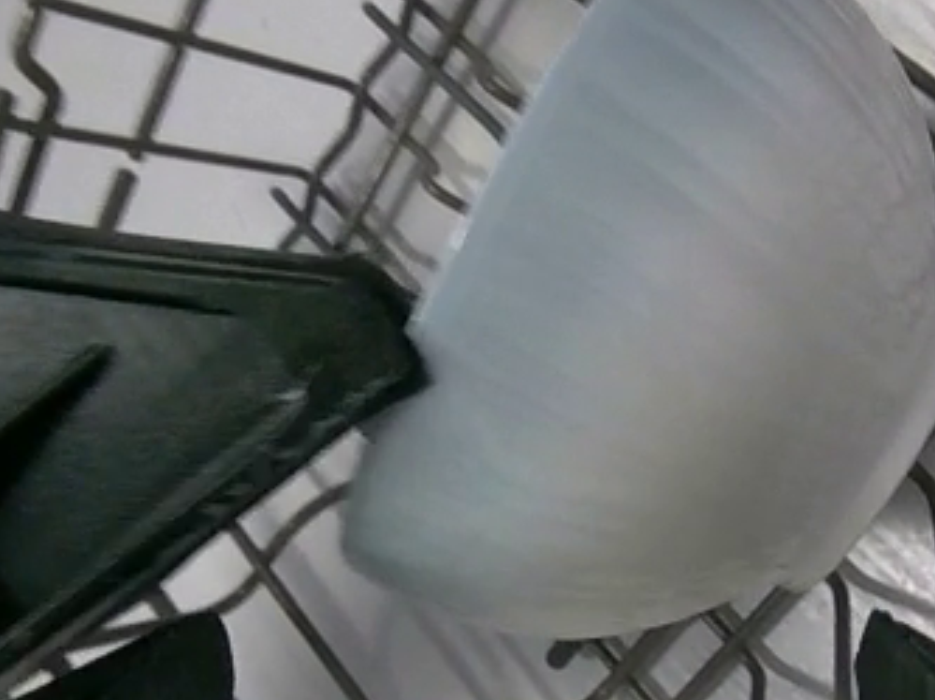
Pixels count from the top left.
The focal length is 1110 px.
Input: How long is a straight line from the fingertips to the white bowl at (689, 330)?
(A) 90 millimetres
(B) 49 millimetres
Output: (B)
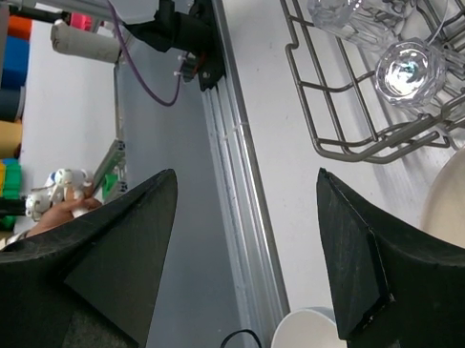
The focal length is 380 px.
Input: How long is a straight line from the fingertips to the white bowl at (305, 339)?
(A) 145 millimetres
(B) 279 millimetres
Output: (B)
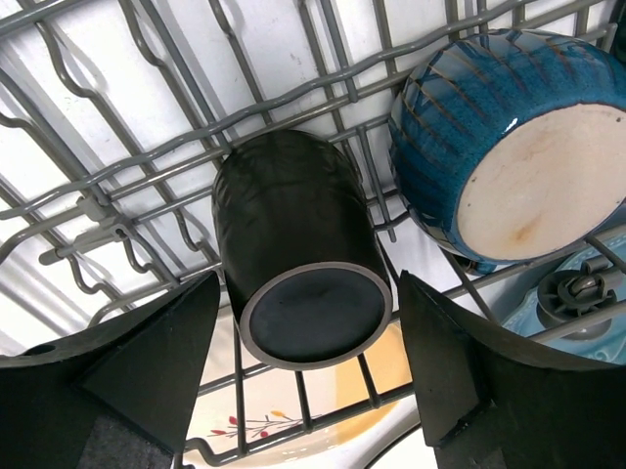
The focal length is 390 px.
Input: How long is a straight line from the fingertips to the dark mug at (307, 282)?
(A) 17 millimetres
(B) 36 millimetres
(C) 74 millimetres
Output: (B)
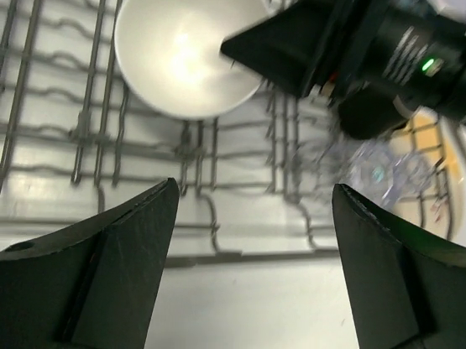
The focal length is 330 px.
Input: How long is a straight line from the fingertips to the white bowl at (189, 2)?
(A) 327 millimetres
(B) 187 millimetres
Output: (B)
